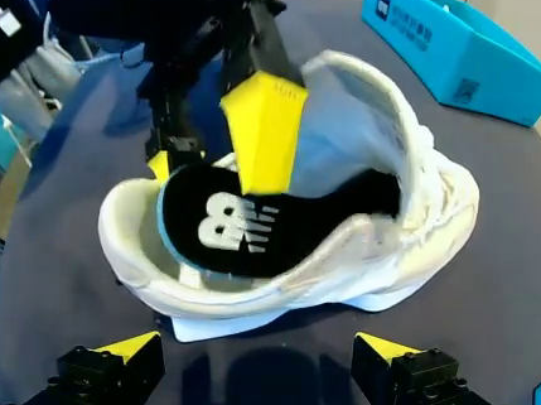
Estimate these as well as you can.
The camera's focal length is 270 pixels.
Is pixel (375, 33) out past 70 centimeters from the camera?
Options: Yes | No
No
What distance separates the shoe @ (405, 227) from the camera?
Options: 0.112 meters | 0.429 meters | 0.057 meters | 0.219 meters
0.112 meters
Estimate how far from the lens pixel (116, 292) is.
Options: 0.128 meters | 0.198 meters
0.198 meters
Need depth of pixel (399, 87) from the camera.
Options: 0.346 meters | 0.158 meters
0.346 meters
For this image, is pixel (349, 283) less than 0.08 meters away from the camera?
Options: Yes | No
No
